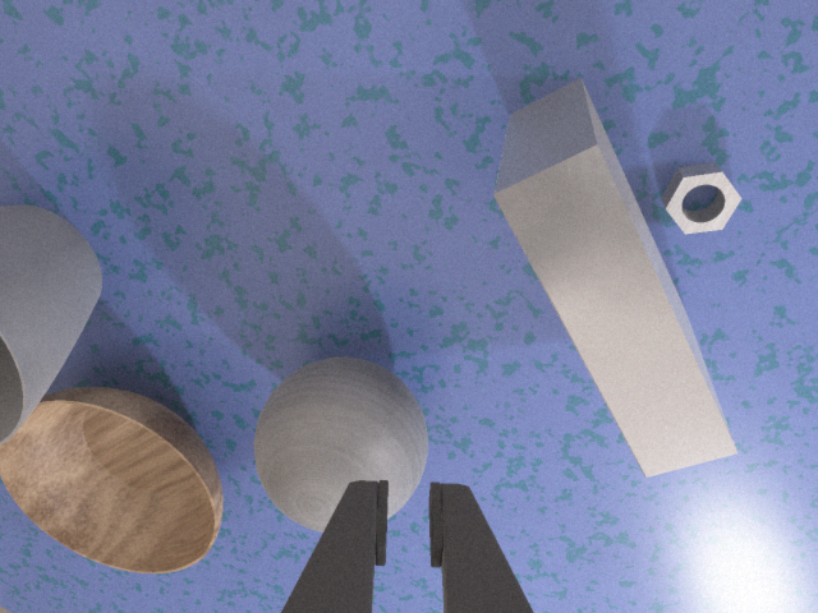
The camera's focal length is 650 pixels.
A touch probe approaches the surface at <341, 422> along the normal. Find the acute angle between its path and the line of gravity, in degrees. roughly 57 deg
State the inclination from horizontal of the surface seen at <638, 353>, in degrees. roughly 0 deg
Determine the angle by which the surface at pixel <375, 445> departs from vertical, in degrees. roughly 38 deg
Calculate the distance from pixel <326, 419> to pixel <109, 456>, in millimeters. roughly 167 mm
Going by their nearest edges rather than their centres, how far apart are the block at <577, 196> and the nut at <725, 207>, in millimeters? roughly 7 mm
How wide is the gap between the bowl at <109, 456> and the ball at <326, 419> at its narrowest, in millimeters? roughly 36 mm
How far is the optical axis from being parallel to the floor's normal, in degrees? roughly 32 deg
